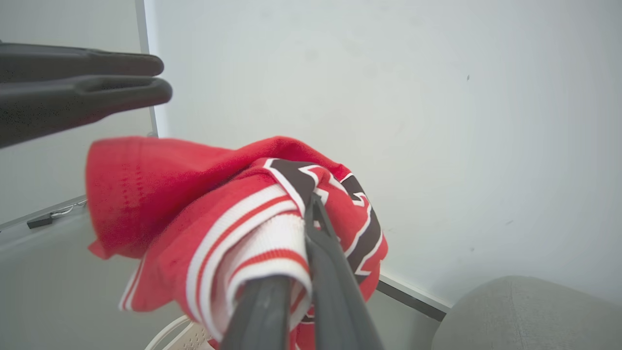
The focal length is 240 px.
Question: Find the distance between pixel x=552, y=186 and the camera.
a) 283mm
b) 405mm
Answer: b) 405mm

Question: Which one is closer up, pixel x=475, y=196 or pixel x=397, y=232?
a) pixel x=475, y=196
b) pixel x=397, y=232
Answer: a) pixel x=475, y=196

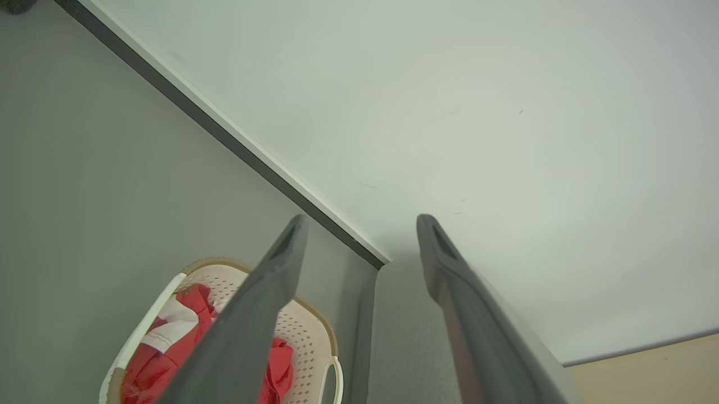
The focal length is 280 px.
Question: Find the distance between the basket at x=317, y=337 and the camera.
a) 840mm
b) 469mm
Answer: b) 469mm

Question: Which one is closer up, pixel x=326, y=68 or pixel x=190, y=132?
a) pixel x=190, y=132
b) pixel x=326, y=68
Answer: b) pixel x=326, y=68

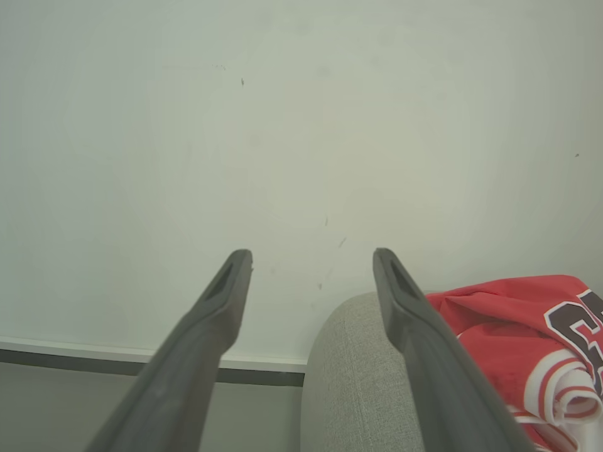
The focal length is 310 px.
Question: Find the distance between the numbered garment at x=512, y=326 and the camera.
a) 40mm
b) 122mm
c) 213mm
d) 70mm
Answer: c) 213mm

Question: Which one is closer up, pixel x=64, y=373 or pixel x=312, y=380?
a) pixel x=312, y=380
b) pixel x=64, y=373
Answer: a) pixel x=312, y=380

